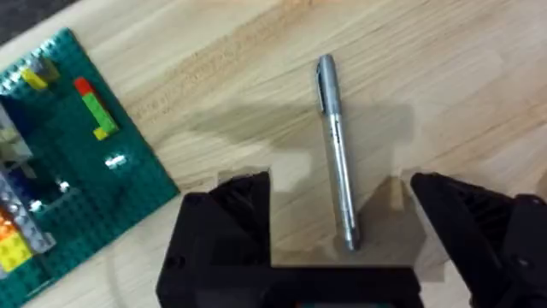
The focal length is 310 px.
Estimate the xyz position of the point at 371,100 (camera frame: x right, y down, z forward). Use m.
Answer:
(0.076, -0.042, 0.233)

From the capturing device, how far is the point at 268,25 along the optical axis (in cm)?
24.1

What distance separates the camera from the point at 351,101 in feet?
0.766

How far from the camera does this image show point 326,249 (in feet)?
0.742

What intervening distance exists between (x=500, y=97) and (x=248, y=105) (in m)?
0.186

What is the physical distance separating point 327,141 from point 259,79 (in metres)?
0.070

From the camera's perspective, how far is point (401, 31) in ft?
0.774

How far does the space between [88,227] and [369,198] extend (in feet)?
0.686

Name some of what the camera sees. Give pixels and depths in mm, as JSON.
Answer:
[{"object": "grey metallic pen", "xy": [337, 154], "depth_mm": 225}, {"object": "green brick baseplate", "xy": [59, 162], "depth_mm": 235}]

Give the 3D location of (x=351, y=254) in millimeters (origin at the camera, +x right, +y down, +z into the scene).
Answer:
(58, 70, 225)

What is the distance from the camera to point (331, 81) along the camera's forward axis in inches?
8.85

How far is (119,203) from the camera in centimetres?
23.2

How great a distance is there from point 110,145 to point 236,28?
0.131 metres

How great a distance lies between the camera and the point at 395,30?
23.6 cm

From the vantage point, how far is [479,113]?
0.229 m
